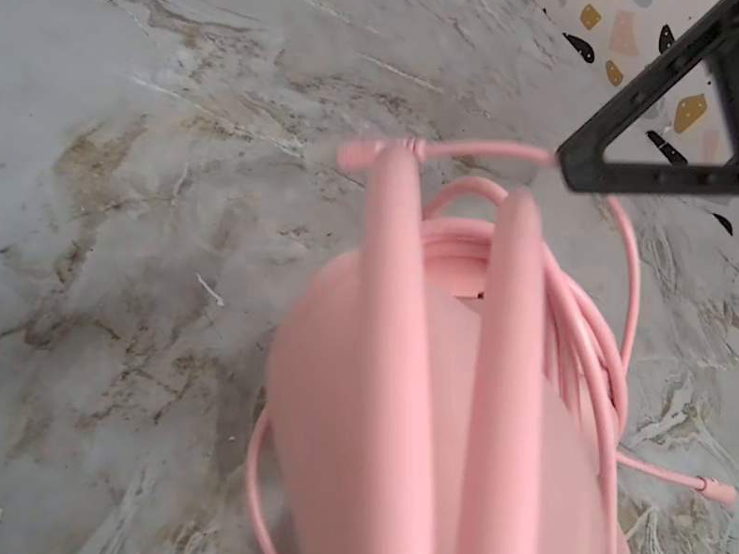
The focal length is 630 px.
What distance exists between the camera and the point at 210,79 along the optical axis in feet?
1.181

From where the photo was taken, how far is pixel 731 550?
338 mm

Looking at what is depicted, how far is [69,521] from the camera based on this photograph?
0.699 feet

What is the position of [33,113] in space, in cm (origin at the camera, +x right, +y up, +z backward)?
(-14.2, 6.5, -29.7)

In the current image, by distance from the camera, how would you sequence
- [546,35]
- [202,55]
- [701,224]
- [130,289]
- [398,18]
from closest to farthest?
1. [130,289]
2. [202,55]
3. [398,18]
4. [701,224]
5. [546,35]

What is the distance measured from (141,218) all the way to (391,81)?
214 mm

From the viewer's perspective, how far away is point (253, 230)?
0.313 metres

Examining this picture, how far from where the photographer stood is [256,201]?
1.066 ft

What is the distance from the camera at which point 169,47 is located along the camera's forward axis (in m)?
0.358

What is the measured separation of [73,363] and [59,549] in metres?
0.062

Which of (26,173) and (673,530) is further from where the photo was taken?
(673,530)

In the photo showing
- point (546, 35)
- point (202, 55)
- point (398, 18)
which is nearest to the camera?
point (202, 55)

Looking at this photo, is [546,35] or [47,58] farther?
[546,35]

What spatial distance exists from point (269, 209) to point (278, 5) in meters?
0.166

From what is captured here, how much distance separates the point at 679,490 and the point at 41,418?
1.064 feet

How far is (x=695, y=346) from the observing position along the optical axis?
0.437m

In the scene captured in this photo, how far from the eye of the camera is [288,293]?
30.2 centimetres

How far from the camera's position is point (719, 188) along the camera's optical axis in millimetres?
192

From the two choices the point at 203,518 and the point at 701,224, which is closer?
the point at 203,518

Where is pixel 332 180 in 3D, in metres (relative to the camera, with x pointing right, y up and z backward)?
(-0.018, 0.048, -0.358)

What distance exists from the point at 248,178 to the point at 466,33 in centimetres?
28.6

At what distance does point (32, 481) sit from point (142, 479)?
0.033 m

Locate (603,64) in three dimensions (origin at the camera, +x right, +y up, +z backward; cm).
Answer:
(26.0, 21.7, -68.1)
